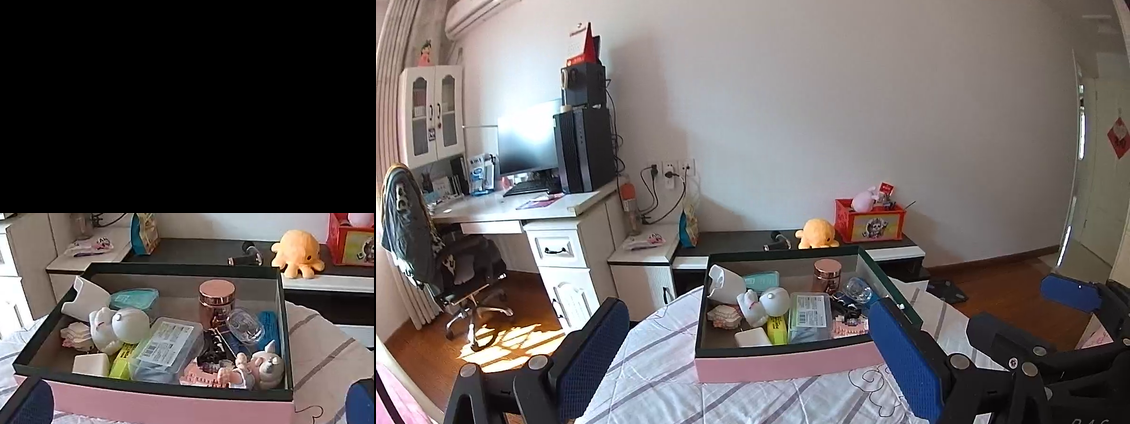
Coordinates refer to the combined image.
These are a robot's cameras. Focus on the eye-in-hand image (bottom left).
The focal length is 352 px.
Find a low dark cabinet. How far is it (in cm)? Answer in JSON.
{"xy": [363, 280], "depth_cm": 116.2}
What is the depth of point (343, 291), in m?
1.129
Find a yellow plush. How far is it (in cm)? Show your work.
Position in the image: (298, 250)
Opposite edges: (298, 229), (298, 278)
Size in pixels = 278 − 229 = 49 px
True size ≈ 17.2 cm
Distance = focal length × true size ÷ size in pixels = 352 × 17.2 ÷ 49 = 123.6 cm
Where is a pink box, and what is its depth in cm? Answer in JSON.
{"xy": [170, 408], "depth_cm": 30.9}
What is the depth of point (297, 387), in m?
0.358
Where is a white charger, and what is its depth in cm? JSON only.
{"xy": [92, 363], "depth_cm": 37.1}
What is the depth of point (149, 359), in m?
0.361
